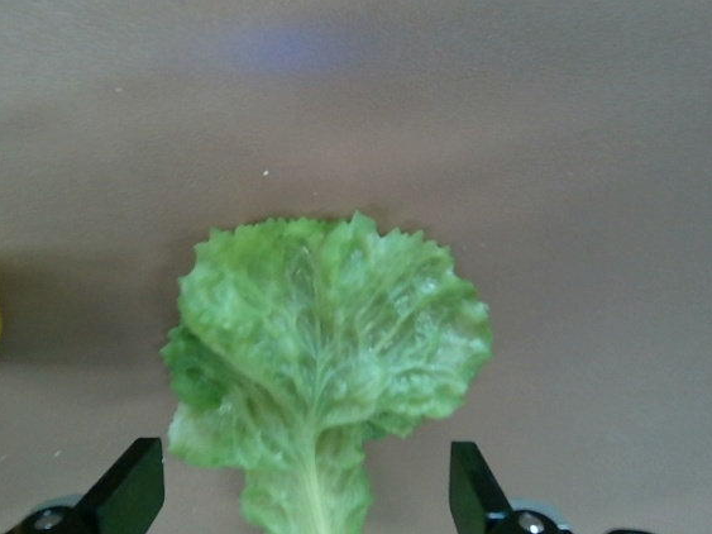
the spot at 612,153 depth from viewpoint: 162 mm
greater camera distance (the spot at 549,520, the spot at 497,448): the spot at 497,448
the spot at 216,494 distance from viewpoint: 216 mm
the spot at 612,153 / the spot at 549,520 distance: 116 mm
